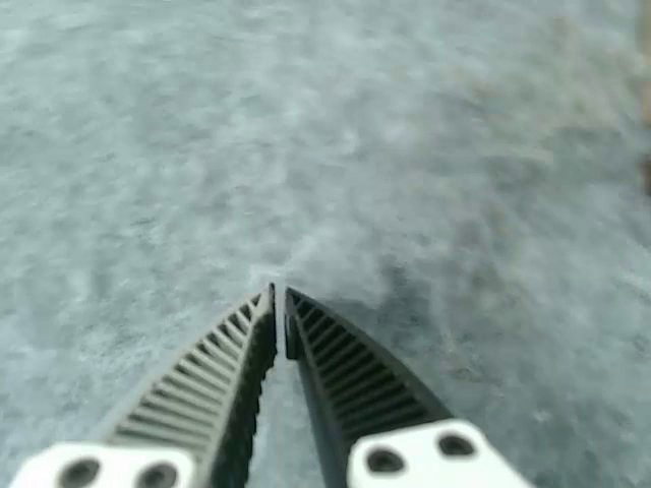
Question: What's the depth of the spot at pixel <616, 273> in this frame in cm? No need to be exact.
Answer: 14 centimetres

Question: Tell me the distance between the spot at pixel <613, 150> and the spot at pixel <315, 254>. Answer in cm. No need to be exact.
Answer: 10 centimetres

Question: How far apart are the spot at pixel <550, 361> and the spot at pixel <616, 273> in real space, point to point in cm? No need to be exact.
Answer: 3 centimetres

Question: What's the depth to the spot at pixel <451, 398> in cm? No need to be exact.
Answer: 14 centimetres

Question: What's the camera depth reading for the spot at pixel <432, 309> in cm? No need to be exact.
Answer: 14 centimetres

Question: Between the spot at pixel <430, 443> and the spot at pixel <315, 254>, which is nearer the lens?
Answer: the spot at pixel <430, 443>

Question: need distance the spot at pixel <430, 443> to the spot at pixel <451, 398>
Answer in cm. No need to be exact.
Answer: 7 centimetres

